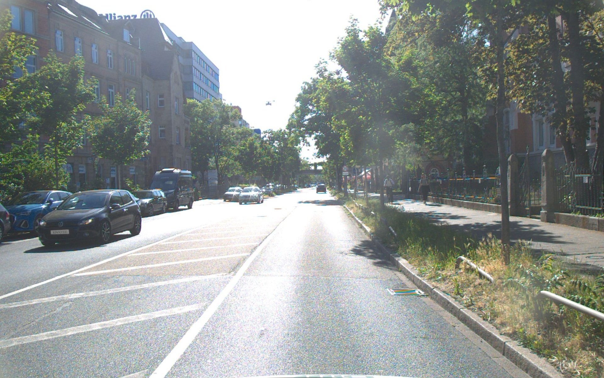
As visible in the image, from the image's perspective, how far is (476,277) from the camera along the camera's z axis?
22.4 ft

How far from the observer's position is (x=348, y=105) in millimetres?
19774

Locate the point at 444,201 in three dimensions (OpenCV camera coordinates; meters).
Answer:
(7.28, 0.78, 26.93)

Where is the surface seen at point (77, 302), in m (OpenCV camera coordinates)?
(-3.03, 1.46, 6.71)

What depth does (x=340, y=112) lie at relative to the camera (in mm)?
20441

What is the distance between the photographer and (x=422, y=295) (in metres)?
7.54

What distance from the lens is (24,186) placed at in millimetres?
27776

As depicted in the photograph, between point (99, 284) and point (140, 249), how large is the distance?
4480 mm

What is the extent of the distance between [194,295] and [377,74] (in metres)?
13.0

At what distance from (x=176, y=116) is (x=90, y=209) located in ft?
160

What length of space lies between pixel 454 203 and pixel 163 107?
145ft

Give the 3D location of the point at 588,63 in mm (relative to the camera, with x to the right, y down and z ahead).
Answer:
(6590, -2732, 11894)

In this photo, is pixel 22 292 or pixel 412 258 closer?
pixel 22 292

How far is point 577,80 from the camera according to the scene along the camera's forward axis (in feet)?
41.4

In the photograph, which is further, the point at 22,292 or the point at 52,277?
the point at 52,277

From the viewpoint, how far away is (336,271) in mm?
9448

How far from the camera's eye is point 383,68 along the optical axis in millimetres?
18170

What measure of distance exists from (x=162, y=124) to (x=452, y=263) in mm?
56218

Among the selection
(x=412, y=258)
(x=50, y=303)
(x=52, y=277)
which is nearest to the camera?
(x=50, y=303)

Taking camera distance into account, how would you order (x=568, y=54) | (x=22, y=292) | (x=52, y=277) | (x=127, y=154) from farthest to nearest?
(x=127, y=154), (x=568, y=54), (x=52, y=277), (x=22, y=292)

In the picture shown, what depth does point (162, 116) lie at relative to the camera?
6011 cm

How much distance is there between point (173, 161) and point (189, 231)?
44913 millimetres

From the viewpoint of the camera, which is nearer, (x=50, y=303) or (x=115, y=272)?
(x=50, y=303)
